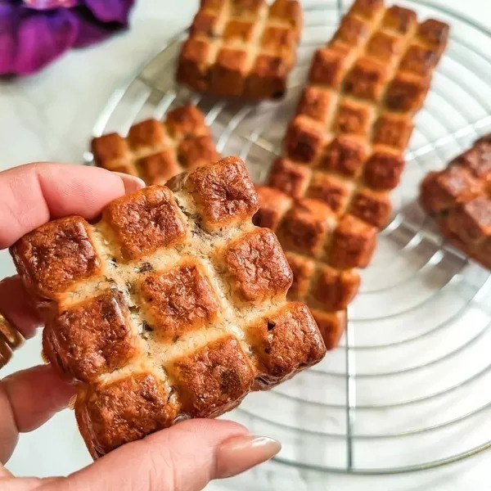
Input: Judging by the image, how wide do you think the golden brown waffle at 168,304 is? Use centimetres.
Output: Looks like 6.8 centimetres.
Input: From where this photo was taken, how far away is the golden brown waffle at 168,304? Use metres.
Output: I'd estimate 0.234 metres.
